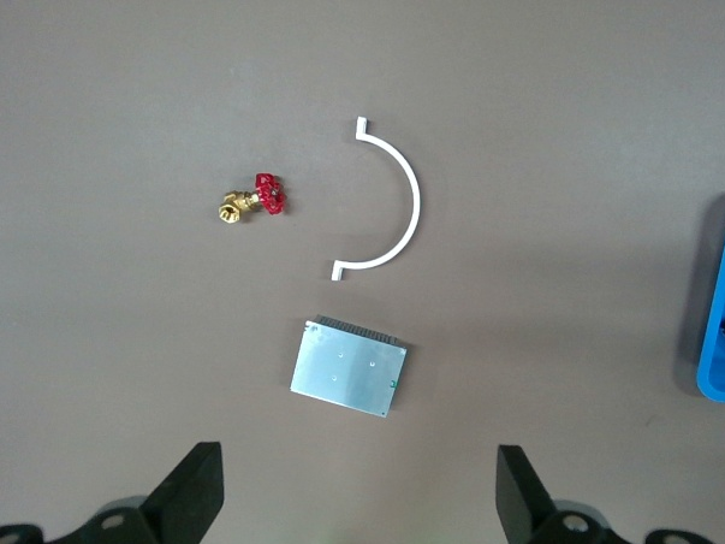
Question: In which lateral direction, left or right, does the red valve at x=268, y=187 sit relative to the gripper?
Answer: Confirmed: left.

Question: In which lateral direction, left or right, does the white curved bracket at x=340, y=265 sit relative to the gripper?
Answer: Confirmed: left.

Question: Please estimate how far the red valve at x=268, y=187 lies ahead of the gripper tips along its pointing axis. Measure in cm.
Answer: It's 40.0 cm.

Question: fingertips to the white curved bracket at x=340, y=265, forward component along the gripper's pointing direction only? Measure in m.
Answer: Estimated 0.418 m.

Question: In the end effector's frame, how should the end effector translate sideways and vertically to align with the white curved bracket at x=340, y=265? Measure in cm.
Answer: Go 4.9 cm left and 6.1 cm up.

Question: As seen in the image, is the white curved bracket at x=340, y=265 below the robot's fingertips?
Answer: No.

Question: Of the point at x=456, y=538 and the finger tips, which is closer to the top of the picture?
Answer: The finger tips are nearer the top of the picture than the point at x=456, y=538.

